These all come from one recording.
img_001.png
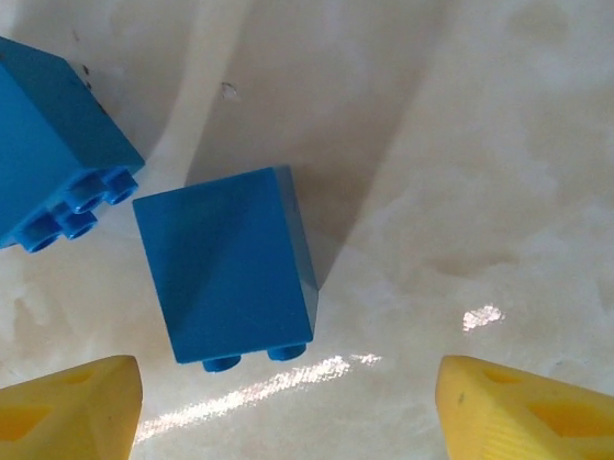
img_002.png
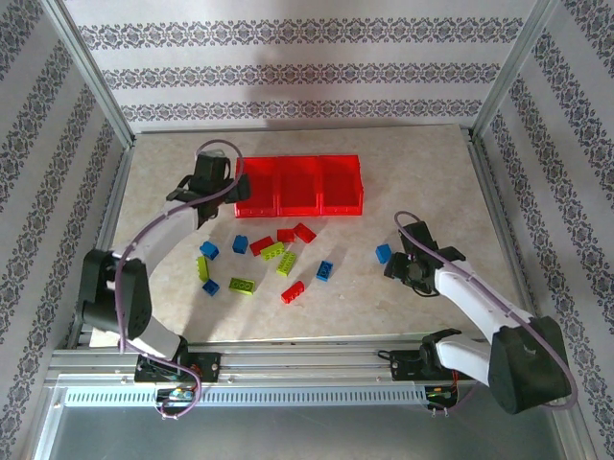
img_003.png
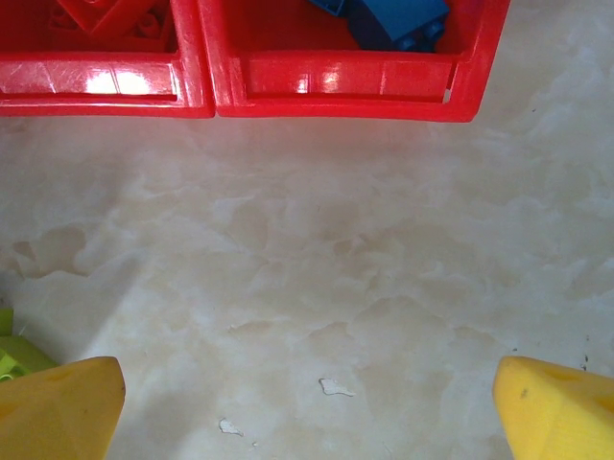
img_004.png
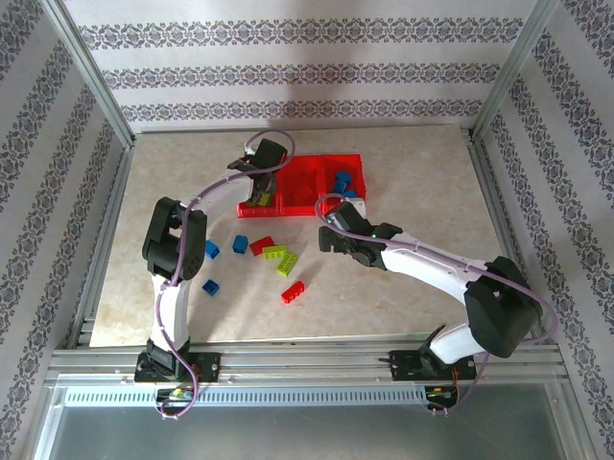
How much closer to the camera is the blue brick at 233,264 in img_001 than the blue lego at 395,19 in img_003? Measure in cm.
8.3 cm.
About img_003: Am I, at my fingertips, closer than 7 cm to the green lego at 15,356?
No.
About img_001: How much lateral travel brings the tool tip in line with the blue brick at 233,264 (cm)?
1.2 cm left.
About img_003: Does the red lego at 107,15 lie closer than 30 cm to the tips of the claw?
Yes.
